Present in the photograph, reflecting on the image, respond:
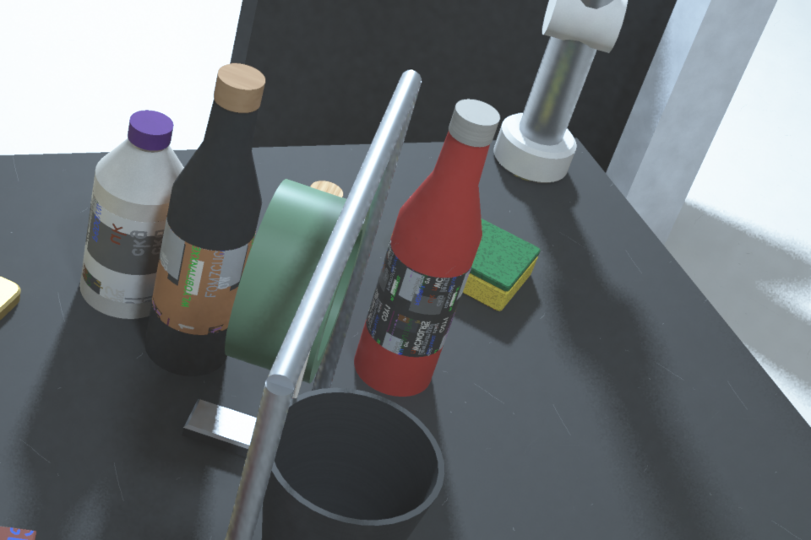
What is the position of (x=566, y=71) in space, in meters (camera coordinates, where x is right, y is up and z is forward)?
(0.143, 0.177, 1.215)

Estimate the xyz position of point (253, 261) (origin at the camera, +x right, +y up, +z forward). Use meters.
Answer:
(-0.078, 0.004, 0.698)

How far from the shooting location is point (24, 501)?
0.843 metres

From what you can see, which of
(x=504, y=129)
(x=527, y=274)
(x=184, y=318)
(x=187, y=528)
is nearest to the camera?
(x=187, y=528)

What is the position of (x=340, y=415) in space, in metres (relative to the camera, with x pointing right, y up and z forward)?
(-0.032, -0.071, 0.666)

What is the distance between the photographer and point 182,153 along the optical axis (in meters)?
1.171

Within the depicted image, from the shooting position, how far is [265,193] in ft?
3.793

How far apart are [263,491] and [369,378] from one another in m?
0.436

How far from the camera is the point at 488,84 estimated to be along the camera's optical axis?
2.253 m

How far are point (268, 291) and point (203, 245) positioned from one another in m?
0.205

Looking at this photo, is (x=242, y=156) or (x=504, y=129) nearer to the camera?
(x=242, y=156)

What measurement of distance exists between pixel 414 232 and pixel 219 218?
132mm

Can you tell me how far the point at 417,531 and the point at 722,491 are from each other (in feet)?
0.818

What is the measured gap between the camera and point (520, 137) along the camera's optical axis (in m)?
1.263

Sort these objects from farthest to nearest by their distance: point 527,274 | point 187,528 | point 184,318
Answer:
point 527,274, point 184,318, point 187,528

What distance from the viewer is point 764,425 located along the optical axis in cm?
108.0

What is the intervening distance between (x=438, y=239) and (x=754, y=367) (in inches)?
14.29

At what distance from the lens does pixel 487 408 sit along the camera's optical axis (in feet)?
3.330

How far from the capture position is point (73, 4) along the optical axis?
8.344 feet

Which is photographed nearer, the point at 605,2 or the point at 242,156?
the point at 242,156

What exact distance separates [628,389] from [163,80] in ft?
5.037

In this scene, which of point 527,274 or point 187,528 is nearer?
point 187,528

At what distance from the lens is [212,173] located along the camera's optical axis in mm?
870
